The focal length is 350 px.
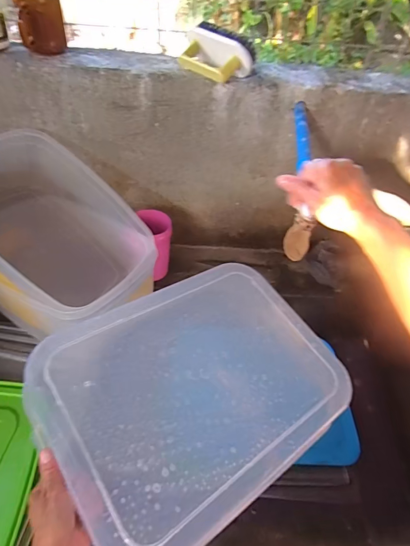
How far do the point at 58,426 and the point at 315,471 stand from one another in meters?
0.533

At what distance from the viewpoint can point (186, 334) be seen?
0.481 m

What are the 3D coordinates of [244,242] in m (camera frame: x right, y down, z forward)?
(0.096, -0.075, 0.860)

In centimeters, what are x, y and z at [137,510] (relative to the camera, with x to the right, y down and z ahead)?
(-6.6, 23.2, 34.5)

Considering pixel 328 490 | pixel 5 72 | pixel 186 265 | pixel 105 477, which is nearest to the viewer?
pixel 105 477

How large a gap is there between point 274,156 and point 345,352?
19.38 inches

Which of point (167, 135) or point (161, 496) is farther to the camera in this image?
point (167, 135)

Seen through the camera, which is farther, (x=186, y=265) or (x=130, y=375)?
(x=186, y=265)

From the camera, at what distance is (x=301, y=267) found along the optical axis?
82.8cm

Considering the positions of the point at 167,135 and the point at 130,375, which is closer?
the point at 130,375

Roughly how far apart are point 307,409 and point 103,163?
0.581 metres

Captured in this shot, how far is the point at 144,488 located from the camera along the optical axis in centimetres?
35.9

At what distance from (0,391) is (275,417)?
0.454 meters

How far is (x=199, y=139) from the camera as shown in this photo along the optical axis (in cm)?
66.4

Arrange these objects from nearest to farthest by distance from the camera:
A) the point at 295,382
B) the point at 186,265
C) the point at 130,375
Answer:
the point at 130,375
the point at 295,382
the point at 186,265

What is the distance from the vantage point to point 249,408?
437 mm

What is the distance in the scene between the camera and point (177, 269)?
2.679 feet

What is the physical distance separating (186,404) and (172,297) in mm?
155

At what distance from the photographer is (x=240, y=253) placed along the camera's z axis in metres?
0.854

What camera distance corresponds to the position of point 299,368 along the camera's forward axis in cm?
48.9

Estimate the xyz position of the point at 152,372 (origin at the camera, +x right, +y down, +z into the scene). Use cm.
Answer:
(-6.5, 12.4, 43.6)

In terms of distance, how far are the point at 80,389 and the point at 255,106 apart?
1.739 feet

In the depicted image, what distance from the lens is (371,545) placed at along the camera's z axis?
0.499 m
